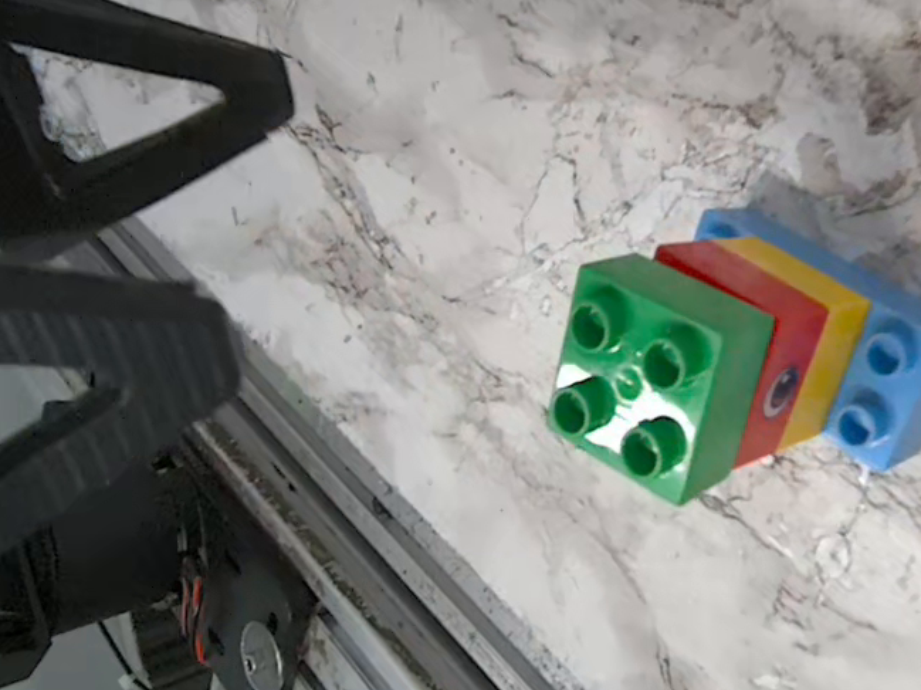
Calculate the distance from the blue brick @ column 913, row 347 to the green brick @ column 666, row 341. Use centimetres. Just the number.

6.5

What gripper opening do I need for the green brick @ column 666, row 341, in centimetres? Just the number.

3.6

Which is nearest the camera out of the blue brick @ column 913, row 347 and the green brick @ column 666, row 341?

green brick

